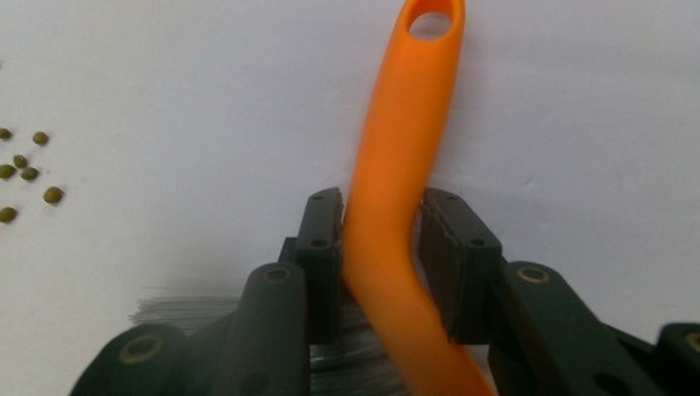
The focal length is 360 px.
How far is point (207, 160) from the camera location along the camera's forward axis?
0.126 meters

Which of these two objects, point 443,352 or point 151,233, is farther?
point 151,233

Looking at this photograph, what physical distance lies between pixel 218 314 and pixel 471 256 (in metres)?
0.066

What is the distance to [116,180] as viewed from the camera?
0.128 m

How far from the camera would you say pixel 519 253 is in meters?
0.101

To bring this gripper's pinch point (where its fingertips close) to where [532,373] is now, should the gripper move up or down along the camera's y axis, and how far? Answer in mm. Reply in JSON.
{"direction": "down", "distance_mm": 22}

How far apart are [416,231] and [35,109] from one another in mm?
162

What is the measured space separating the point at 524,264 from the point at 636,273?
51mm

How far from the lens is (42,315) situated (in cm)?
11.3

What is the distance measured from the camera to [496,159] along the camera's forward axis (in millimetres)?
113

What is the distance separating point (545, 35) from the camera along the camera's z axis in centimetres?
12.7

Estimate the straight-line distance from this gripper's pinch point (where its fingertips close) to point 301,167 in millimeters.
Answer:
31

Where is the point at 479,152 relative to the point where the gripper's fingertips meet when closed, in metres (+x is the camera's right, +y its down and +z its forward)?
(0.033, -0.021, 0.002)

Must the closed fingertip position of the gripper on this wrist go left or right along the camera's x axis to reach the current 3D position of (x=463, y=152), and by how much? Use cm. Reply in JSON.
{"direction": "right", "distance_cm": 2.8}

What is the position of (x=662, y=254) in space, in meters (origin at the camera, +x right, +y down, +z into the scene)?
(0.085, 0.016, 0.096)

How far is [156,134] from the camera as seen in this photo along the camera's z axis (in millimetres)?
134

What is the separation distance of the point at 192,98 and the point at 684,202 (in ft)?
0.539

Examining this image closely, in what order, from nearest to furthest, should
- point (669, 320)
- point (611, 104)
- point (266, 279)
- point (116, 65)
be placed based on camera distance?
point (266, 279), point (669, 320), point (611, 104), point (116, 65)

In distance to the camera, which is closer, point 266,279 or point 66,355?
point 266,279

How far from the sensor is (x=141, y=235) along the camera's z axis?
11.9cm

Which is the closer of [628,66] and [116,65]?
[628,66]

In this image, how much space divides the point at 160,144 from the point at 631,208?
155 millimetres

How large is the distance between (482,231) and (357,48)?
0.303 ft

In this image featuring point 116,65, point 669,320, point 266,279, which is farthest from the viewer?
point 116,65

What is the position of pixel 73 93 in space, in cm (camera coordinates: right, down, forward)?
(-11.4, -4.3, 14.7)

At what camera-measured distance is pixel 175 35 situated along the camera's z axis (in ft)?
0.498

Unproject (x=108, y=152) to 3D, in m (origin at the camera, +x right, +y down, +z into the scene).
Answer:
(-0.090, -0.017, 0.133)
